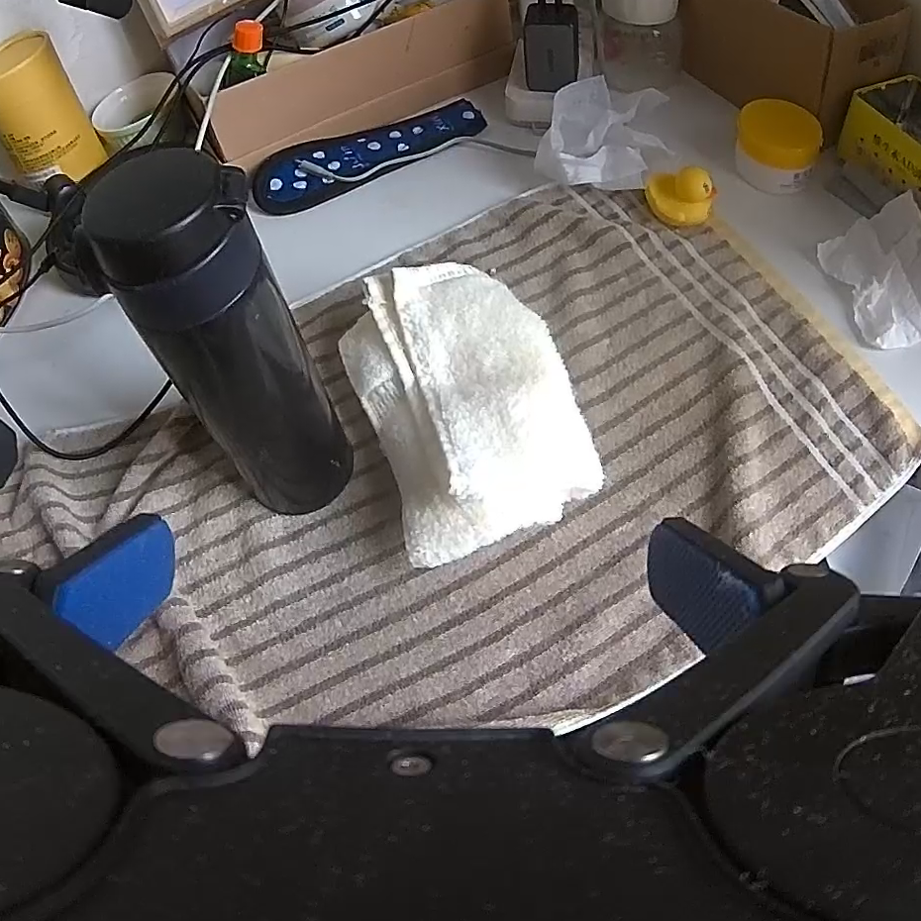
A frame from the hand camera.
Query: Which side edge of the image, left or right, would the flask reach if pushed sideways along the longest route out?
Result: right
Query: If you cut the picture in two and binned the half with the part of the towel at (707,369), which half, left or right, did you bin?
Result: right
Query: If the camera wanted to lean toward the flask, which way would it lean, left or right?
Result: left
